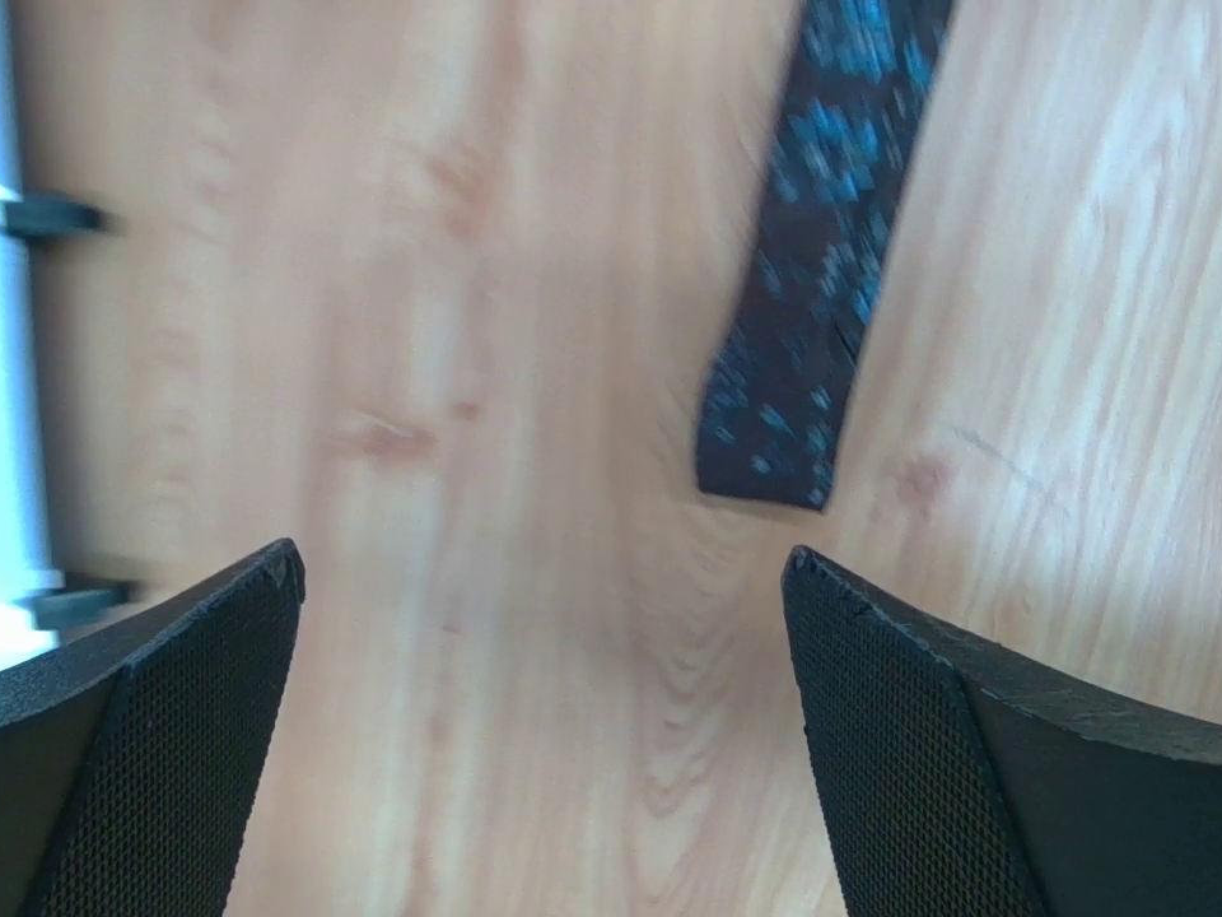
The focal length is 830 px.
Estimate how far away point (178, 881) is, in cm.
10.0
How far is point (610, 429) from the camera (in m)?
0.27
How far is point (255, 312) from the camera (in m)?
0.30
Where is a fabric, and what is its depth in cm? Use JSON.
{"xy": [871, 40], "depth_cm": 21.7}
